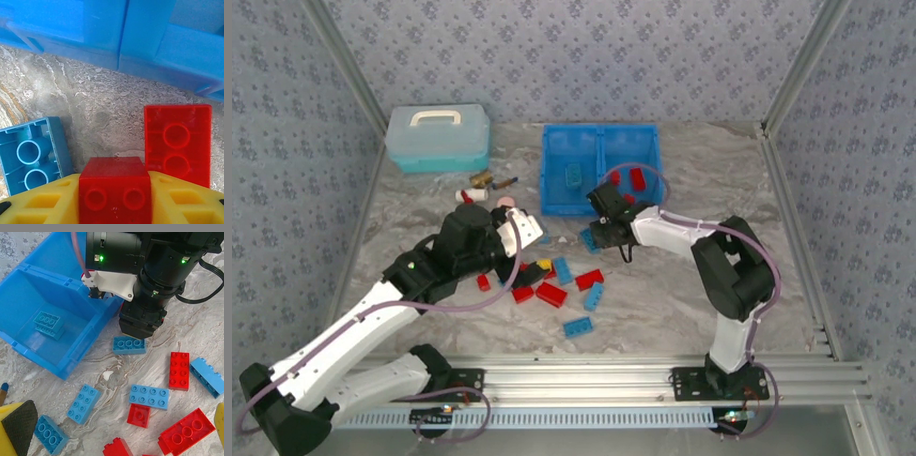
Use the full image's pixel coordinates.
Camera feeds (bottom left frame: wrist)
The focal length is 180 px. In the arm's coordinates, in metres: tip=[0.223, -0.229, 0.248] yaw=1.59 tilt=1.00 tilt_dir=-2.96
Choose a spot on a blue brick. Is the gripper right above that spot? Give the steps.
Blue brick: pixel (48, 323)
Going straight down, the gripper lands at: (159, 438)
Error right in the picture ≈ -0.218 m
Error up in the picture ≈ 0.231 m
Picture right, in the arm's axes = (cos(yaw), sin(yaw)) = (cos(1.59), sin(1.59)) = (-0.019, 1.000)
Picture up, in the arm's axes = (-sin(yaw), cos(yaw)) = (-1.000, -0.019)
Move = error right × picture right + error up × picture up = -0.218 × (-0.019, 1.000) + 0.231 × (-1.000, -0.019) = (-0.227, -0.222) m
Target = tip + move = (0.223, -0.229) + (-0.227, -0.222) = (-0.004, -0.451) m
Distance to move = √((-0.227)² + (-0.222)²) = 0.318 m
Lined up (within 0.02 m)? 0.318 ≥ 0.02, so no
